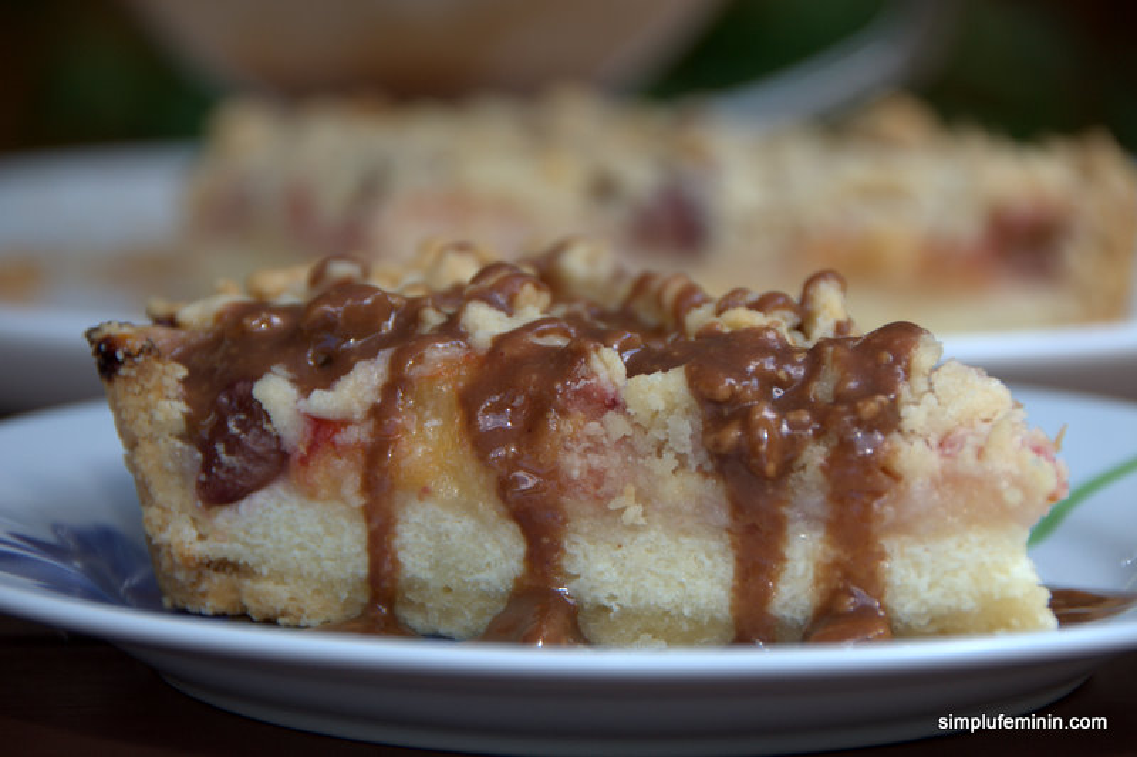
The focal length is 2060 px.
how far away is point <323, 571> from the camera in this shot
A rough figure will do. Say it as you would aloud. Twenty-six centimetres
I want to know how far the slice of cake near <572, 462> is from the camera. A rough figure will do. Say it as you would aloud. Twenty-five centimetres
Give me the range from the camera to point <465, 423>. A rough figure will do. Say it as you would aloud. Twenty-five centimetres
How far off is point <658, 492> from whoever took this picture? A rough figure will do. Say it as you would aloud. Twenty-five centimetres
